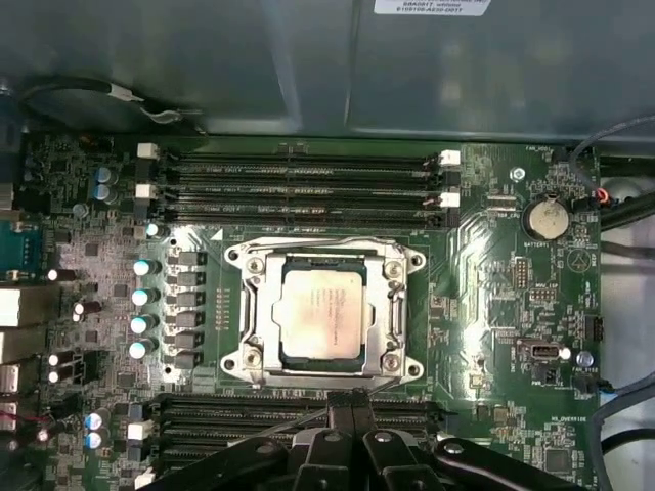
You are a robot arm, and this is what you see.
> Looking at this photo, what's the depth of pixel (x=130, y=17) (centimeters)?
11.9
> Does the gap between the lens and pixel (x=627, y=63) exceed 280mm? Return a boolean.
False
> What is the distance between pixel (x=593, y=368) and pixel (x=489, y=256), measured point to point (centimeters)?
7.8
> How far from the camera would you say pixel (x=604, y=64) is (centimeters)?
13.5
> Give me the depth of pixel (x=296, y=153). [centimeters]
21.1
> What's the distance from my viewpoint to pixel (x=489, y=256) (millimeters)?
209
